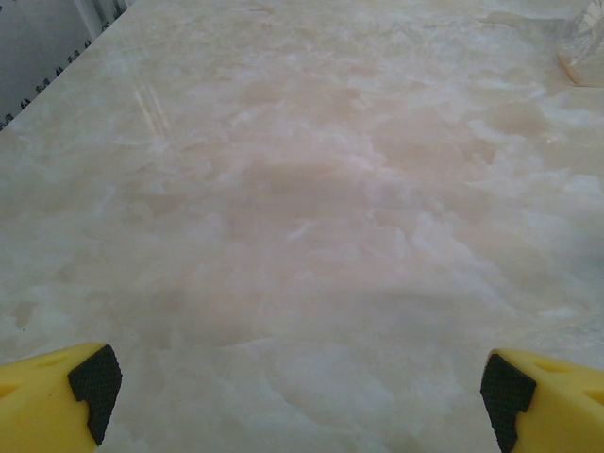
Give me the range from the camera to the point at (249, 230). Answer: ~19.2 cm.
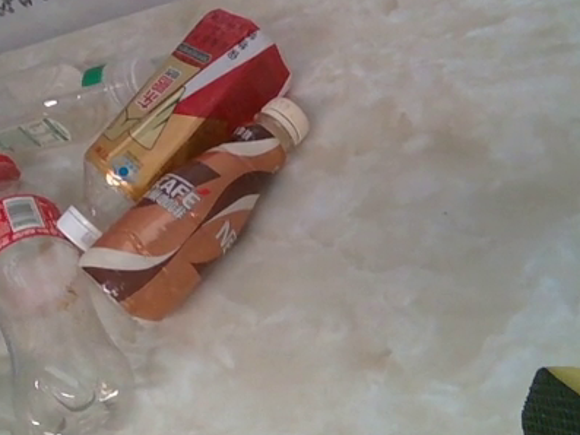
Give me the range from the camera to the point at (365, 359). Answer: ~29.6 cm.
